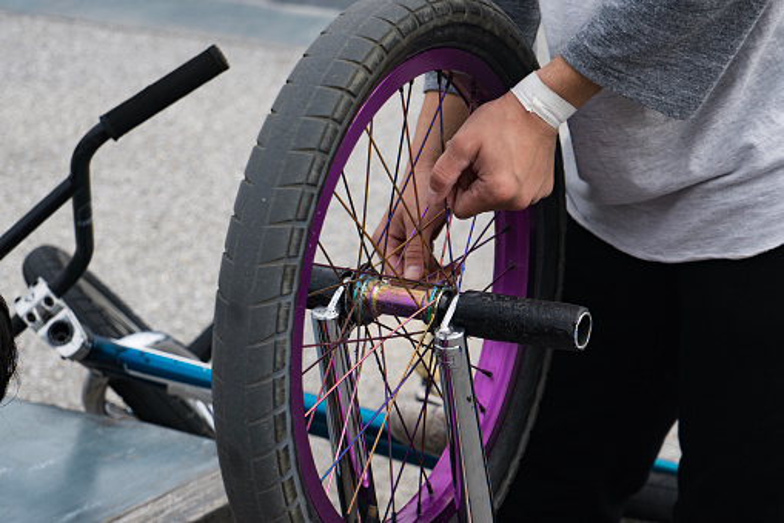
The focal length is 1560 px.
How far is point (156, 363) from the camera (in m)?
2.00
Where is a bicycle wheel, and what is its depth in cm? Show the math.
Position in the image: (119, 326)
Edges: (39, 248), (205, 436)
Apparent size = √((205 − 39)² + (436 − 248)²) = 251 px
Physical size ≈ 36.0 cm
Depth = focal length × physical size ÷ apparent size = 1560 × 36.0 ÷ 251 = 223.7 cm
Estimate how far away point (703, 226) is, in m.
1.55
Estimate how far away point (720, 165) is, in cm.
151.5
